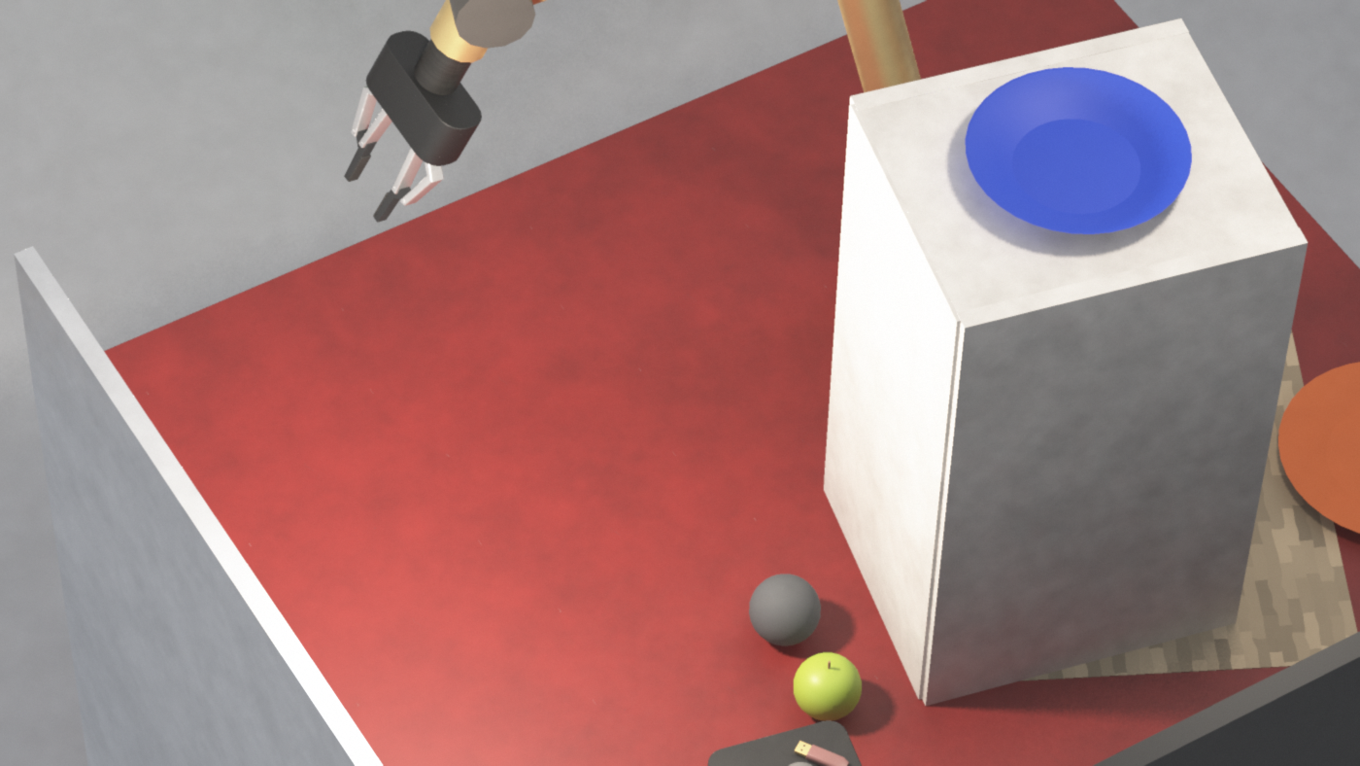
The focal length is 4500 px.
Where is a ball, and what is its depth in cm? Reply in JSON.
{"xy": [785, 609], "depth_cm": 413.9}
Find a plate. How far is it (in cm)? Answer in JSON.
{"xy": [1078, 151], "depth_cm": 385.7}
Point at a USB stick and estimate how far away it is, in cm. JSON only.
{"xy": [820, 755], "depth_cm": 399.4}
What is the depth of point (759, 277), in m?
4.477
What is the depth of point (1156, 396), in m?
3.895
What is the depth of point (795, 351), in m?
4.417
